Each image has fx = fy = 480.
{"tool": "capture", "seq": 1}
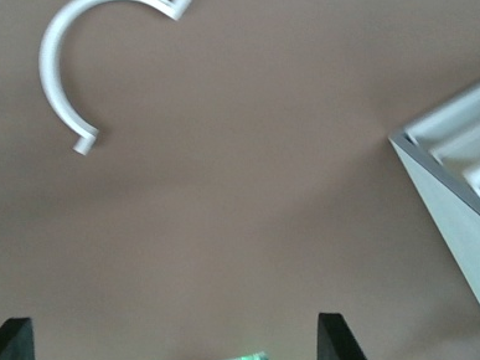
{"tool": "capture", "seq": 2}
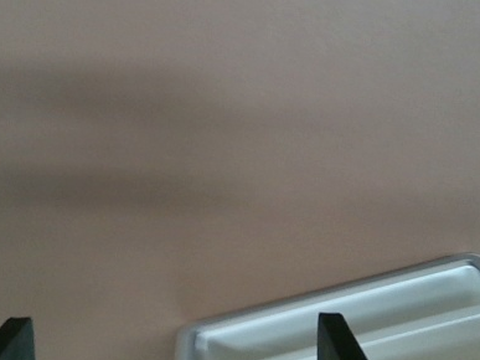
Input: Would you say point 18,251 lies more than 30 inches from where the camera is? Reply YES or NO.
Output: NO
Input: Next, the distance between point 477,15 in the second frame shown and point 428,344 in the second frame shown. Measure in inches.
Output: ~10.3 inches
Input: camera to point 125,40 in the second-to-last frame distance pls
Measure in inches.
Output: ~18.5 inches
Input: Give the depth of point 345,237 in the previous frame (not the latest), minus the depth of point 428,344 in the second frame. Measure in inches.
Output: 9.1 inches
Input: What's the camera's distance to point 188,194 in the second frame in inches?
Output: ~16.5 inches
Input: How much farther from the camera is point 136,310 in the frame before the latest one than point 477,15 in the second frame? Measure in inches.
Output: 8.7 inches
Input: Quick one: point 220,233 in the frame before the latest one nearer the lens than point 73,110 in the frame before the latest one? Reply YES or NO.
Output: NO
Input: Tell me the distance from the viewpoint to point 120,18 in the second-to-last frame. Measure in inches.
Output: ~18.1 inches
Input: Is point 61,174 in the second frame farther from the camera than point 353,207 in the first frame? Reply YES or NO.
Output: NO
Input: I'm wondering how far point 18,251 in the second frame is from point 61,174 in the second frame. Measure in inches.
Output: ~3.3 inches
